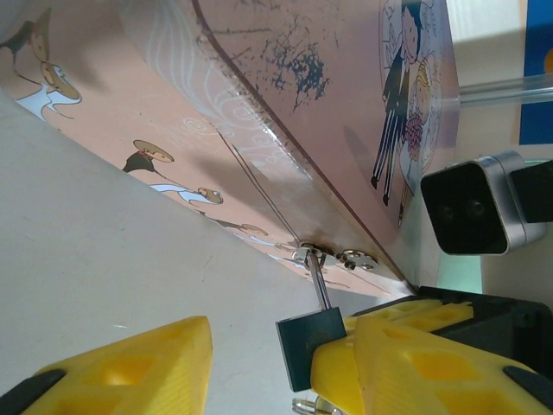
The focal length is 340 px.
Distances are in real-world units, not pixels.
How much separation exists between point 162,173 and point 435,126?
0.163m

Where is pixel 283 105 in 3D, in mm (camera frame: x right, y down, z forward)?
(2, -24, 81)

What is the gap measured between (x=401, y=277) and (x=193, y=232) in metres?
0.103

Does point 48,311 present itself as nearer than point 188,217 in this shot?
Yes

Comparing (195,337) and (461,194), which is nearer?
(195,337)

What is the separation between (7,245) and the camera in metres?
0.105

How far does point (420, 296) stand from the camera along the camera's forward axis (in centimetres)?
17.7

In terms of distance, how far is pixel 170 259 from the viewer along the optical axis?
0.156m

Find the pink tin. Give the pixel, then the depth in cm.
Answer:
[285,130], 8.2 cm

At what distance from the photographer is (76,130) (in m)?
0.110

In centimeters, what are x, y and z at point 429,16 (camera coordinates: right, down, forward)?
(8.0, -10.0, 17.7)

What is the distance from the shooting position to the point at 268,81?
0.076m

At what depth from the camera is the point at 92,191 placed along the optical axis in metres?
0.126

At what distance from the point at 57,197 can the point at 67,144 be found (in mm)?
19

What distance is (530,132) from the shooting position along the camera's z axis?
0.706m

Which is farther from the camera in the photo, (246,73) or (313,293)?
(313,293)

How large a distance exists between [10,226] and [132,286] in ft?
0.165

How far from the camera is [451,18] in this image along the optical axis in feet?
2.004
